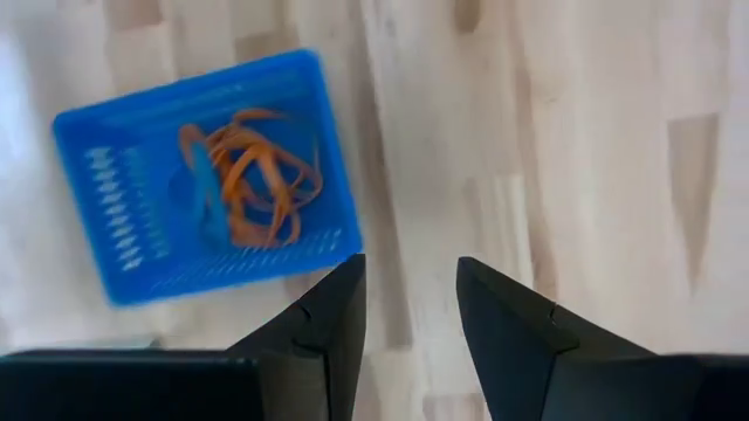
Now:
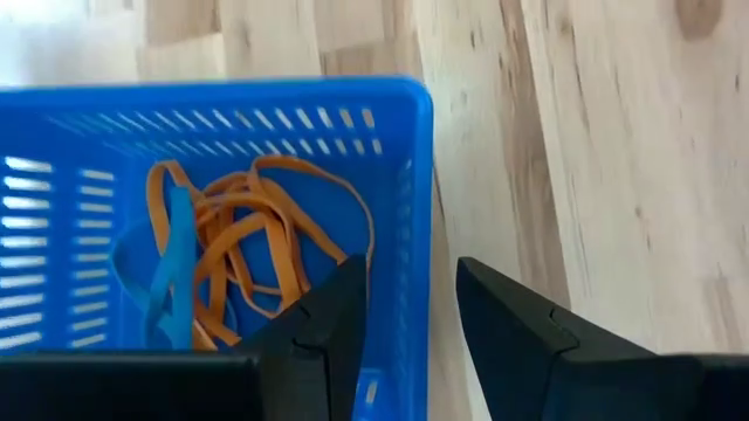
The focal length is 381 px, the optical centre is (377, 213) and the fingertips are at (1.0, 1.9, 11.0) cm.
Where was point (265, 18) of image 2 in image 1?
[194, 14]
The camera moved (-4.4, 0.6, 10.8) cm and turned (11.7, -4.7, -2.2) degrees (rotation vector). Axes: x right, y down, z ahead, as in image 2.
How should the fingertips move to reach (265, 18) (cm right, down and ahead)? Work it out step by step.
In image 1: (194, 14)
Lens distortion: small
With the camera's turn undone = (194, 14) rotated by (-11.7, 4.7, 2.2) degrees = (249, 104)
Shift in y = 104 - 18 = 86 px
Pixels from centre = 104 - 213 = -109 px
Depth = (focal length × move down - pixels from centre × move ahead) / shift = (381 × 0.6 - (-109) × 10.8) / 86 = (228.6 - (-1177.2)) / 86 = 1405.8 / 86 = 16.3 cm
Right of the camera = (x - centre x) × depth / focal length = (265 - 377) × 16.3 / 381 = -4.8 cm
Down from the camera = (y - centre y) × depth / focal length = (18 - 213) × 16.3 / 381 = -8.3 cm
Offset = (right, down, depth) - fingertips = (-4.8, -8.3, 16.3) - (1.0, 1.9, 11.0) = (-5.8, -10.2, 5.3) cm
Between the fingers? no
